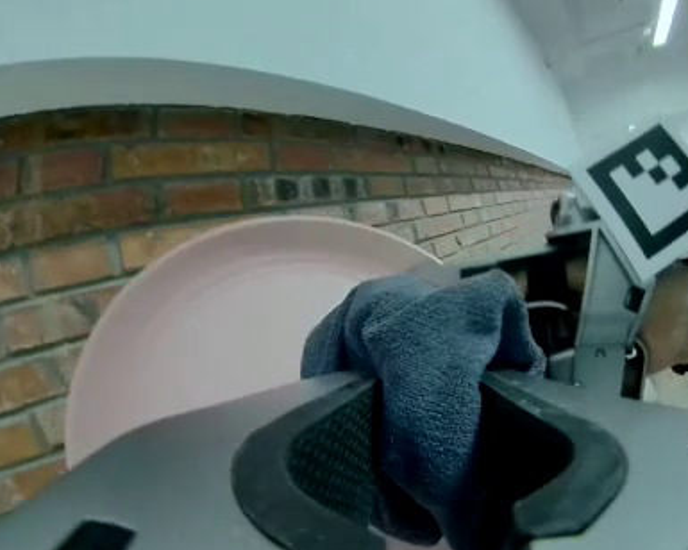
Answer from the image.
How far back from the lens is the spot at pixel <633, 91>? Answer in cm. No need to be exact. approximately 171 centimetres
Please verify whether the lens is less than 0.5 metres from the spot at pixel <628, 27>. no
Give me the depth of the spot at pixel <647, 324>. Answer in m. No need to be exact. approximately 0.08 metres
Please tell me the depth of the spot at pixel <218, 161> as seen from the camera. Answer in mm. approximately 382 millimetres
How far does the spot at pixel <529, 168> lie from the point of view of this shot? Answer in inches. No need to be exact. approximately 47 inches
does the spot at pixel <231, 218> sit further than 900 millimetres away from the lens no
